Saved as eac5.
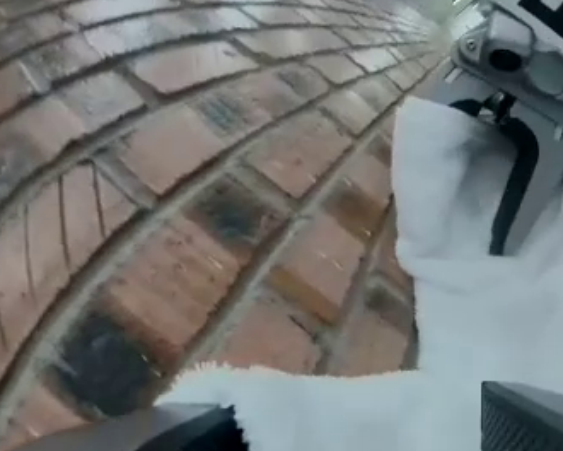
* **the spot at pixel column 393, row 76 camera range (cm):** 42.1
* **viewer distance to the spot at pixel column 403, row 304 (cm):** 16.9
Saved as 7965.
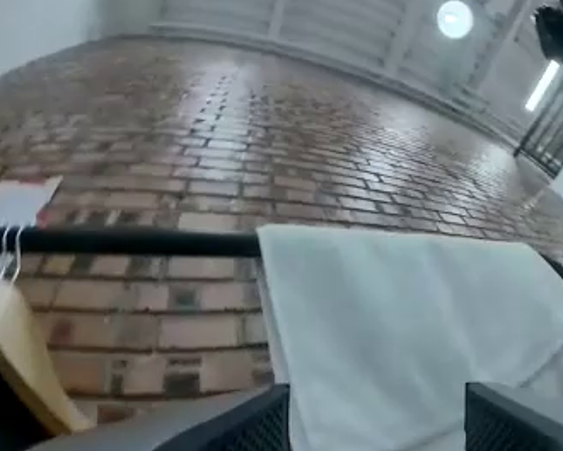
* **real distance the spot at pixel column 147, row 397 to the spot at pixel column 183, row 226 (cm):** 30.7
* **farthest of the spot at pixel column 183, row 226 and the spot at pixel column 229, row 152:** spot at pixel column 229, row 152
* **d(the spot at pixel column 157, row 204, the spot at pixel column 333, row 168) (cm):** 51.5
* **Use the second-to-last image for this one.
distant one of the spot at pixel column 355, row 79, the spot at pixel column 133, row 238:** spot at pixel column 355, row 79
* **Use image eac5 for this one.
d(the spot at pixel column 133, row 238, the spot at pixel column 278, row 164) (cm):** 10.5
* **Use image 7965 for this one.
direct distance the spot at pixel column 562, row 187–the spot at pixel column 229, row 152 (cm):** 335.9
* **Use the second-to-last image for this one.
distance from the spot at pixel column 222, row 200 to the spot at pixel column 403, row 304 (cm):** 14.3
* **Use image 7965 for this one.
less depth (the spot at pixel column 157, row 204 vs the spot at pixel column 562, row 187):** spot at pixel column 157, row 204
